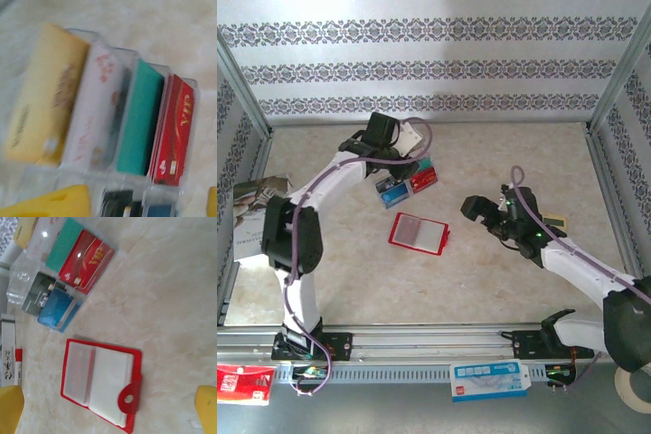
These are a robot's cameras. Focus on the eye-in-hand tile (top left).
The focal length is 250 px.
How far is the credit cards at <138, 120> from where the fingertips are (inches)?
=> 4.0 inches
